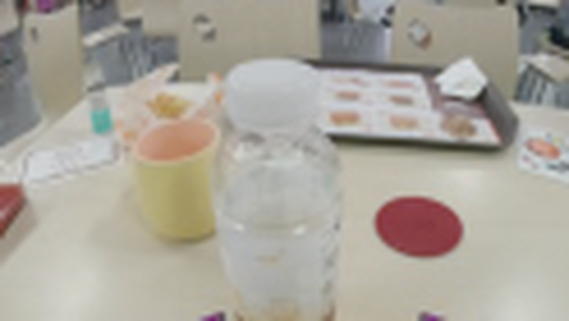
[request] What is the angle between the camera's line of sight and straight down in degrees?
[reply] Approximately 58°
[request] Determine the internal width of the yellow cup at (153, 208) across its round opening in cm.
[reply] Approximately 8 centimeters
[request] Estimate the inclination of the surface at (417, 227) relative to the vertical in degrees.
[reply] Approximately 89°
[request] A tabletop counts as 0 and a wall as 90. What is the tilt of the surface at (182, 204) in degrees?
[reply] Approximately 84°
